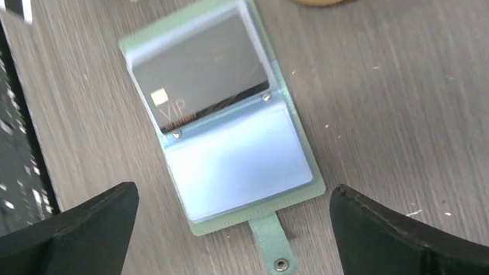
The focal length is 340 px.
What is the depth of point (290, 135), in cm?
23.0
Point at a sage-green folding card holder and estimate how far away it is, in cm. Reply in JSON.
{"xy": [256, 121], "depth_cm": 23.3}
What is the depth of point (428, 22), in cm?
22.2
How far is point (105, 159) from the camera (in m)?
0.270
